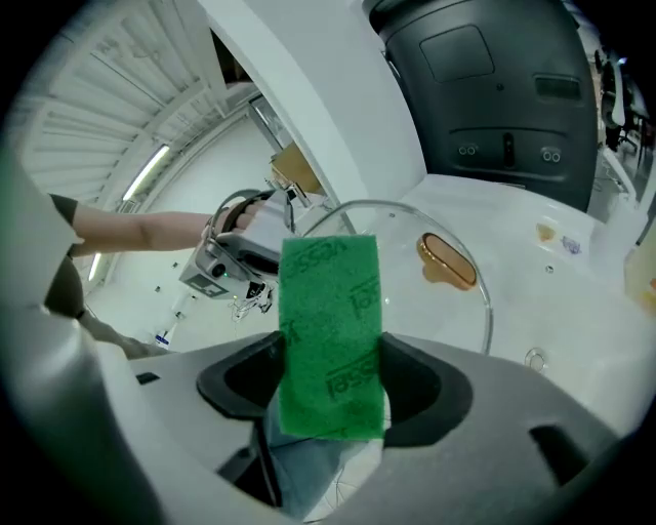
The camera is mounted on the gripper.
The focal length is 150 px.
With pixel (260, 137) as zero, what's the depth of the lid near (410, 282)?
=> -2257 mm
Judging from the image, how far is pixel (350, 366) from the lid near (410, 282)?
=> 238 mm
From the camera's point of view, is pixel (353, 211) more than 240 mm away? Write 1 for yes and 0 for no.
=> 1
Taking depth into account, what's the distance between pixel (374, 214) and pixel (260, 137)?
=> 3506 mm
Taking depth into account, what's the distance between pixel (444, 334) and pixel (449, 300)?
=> 61 mm
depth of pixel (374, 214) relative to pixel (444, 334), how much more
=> 208 mm
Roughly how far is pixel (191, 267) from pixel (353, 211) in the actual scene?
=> 498 mm
